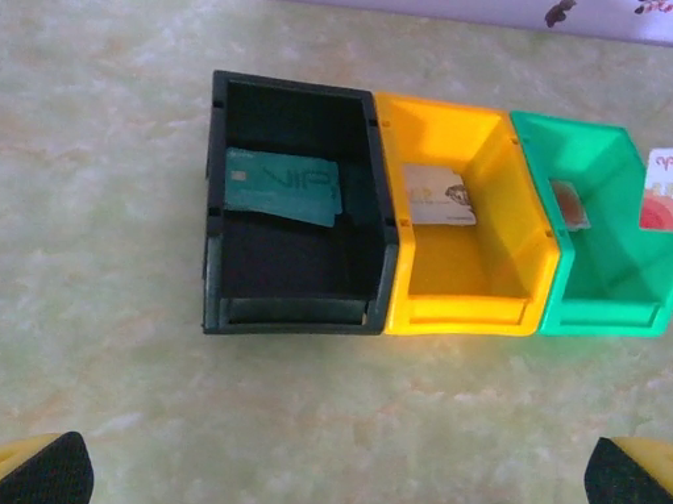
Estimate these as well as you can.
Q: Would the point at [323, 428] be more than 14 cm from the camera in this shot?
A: yes
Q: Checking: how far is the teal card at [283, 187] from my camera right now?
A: That's 41.4 cm.
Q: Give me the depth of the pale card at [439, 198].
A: 45.2 cm or so.
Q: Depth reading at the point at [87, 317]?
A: That's 33.4 cm.
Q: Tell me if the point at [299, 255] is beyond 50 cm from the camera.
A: no
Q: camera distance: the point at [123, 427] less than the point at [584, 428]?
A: yes
